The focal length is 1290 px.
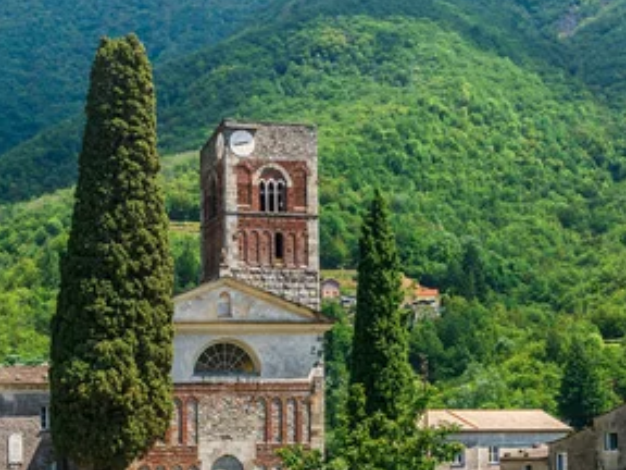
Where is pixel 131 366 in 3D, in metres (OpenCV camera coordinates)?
(-5.45, 3.95, 38.42)

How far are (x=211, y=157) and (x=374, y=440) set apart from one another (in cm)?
2805

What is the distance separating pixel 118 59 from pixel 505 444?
104 ft

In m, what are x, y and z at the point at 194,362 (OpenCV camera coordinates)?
(-4.07, 4.37, 43.99)

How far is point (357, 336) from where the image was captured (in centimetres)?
4289

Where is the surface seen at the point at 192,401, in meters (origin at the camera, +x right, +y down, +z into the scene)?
(-4.12, 5.67, 43.62)

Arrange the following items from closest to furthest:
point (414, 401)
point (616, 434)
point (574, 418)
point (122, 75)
1. point (414, 401)
2. point (122, 75)
3. point (616, 434)
4. point (574, 418)

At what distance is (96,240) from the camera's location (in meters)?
39.0

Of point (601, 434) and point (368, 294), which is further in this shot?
point (601, 434)

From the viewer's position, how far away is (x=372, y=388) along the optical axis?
138 ft

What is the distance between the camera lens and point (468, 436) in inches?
2474

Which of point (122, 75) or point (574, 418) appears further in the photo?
point (574, 418)

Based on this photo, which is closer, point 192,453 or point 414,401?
point 414,401

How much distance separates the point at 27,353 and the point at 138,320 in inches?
1474

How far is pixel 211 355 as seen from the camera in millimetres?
44347

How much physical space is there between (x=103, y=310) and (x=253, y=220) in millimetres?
14558

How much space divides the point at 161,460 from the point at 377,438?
55.1 ft

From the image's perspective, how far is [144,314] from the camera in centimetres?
3899

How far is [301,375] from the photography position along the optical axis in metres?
44.3

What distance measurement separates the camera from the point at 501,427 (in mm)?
63680

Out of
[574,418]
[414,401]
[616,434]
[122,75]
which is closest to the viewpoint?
[414,401]

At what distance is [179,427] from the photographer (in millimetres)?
43447

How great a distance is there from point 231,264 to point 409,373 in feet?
37.3
